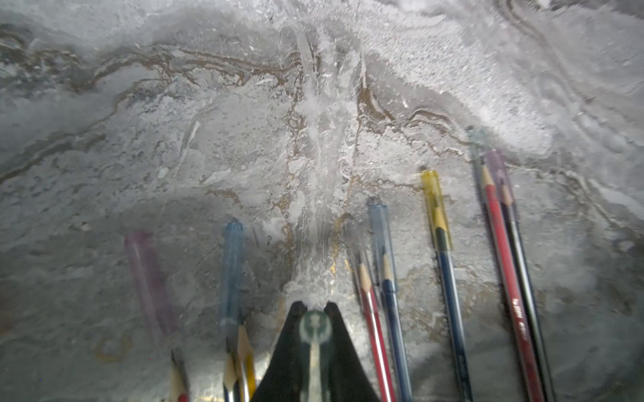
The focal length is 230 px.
**Question:** In terms of distance to the camera, which is greater: point x=200, y=324 or point x=306, y=345?
**Answer:** point x=200, y=324

**Question:** How far is it from point x=200, y=324 over to point x=168, y=74?
**Answer:** 11.8 centimeters

**Question:** I want the depth gap: how far behind point x=179, y=241 is point x=446, y=145?
**Answer:** 4.0 centimeters

**Question:** Estimate how far from the lens point x=114, y=178 is.
**Answer:** 10.6 centimeters

**Question:** camera to point x=571, y=351 distance pls
**Answer:** 15.4 centimeters

**Question:** How far does the camera sit from point x=168, y=74?
**Answer:** 11.6 centimeters

**Question:** Point x=446, y=145 and point x=114, y=178: distance?
**Answer:** 18.8 centimeters

